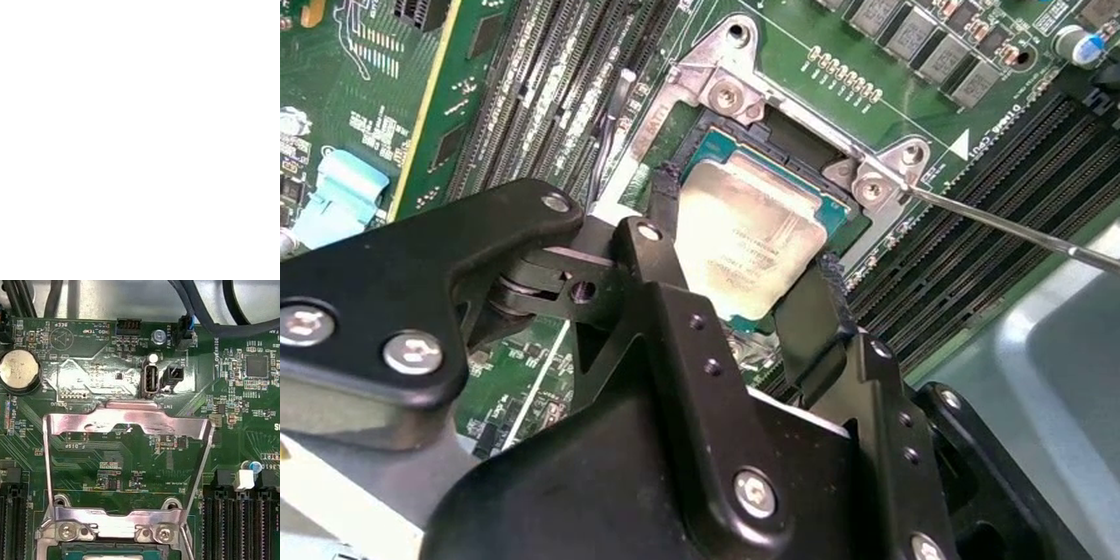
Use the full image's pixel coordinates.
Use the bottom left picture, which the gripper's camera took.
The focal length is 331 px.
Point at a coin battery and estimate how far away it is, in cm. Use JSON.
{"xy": [16, 368], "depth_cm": 16.3}
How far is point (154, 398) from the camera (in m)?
0.17
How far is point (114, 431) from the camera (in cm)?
16.6
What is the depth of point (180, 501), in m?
0.16
